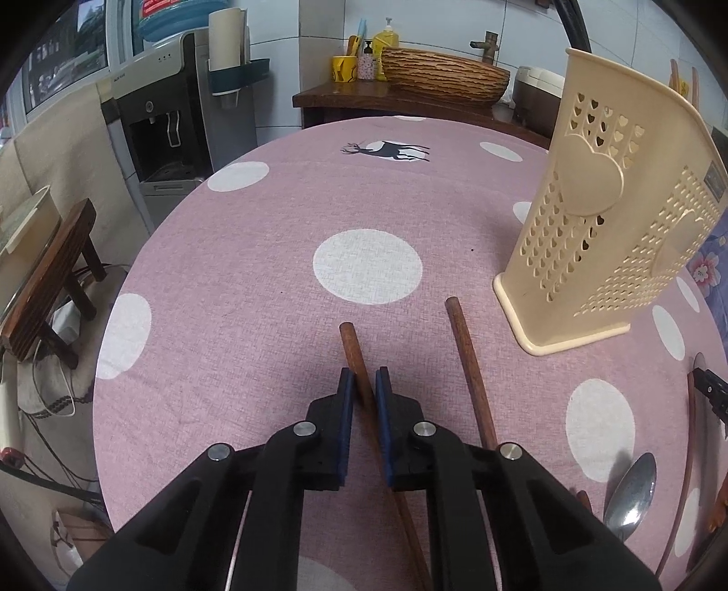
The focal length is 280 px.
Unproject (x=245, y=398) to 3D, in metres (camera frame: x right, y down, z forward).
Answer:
(-0.058, 0.045, 0.122)

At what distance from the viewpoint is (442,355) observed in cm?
14.1

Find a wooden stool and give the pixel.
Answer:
(50, 277)

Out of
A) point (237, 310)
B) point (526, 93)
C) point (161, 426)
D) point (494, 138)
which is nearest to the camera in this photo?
point (161, 426)

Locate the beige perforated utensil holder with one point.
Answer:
(605, 218)

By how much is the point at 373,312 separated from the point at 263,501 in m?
0.119

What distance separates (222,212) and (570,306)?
263mm

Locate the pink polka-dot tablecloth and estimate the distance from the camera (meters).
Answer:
(255,282), 0.166 meters

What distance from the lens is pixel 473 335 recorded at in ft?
0.490

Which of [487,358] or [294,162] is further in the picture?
[294,162]

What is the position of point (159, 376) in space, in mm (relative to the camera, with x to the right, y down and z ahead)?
(-115, 40, 123)

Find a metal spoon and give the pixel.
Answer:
[633,496]

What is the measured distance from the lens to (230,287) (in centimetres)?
16.2

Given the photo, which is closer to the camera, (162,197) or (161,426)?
(161,426)

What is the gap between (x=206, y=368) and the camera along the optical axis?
0.423 feet

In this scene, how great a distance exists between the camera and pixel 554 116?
1.439 ft

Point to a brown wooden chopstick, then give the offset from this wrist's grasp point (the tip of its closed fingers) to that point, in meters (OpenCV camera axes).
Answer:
(351, 346), offset (-0.006, -0.014, 0.009)

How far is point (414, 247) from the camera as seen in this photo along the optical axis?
0.191m

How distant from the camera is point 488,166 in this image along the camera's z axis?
0.300 m

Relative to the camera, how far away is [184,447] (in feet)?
0.335

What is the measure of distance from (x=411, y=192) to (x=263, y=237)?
13.8 centimetres

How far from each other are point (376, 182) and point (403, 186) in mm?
26
